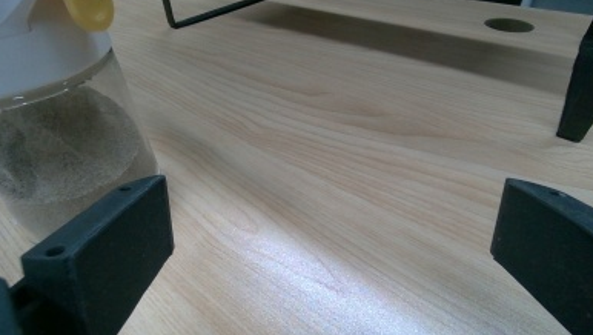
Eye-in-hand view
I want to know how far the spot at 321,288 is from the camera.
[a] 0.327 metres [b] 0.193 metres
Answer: [b] 0.193 metres
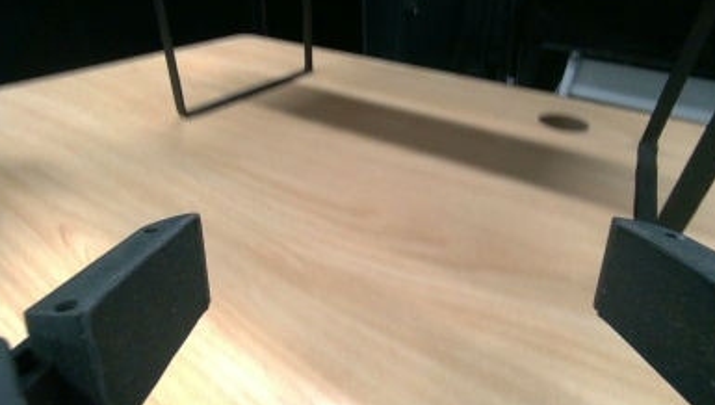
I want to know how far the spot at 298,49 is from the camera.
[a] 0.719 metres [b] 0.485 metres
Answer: [a] 0.719 metres
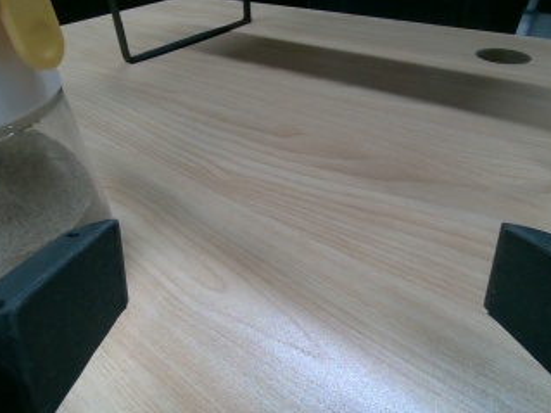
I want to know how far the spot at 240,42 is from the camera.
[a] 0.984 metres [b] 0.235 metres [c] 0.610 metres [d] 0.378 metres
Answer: [c] 0.610 metres
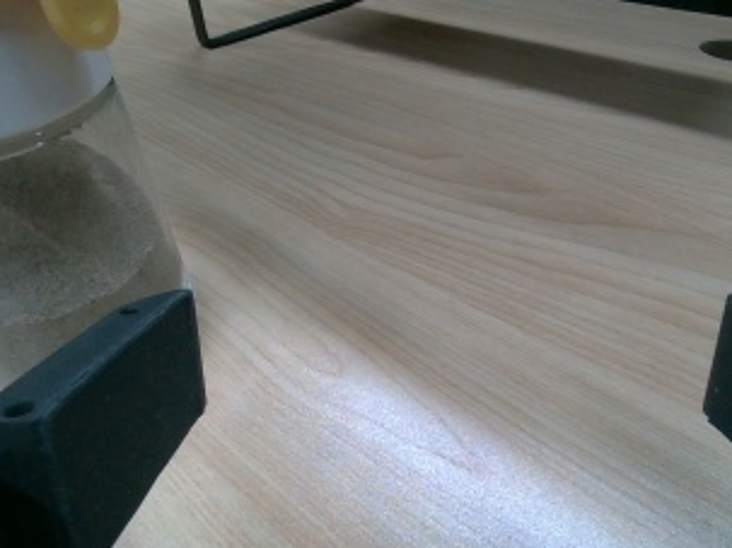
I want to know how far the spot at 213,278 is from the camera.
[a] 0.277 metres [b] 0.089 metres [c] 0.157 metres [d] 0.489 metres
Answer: [a] 0.277 metres
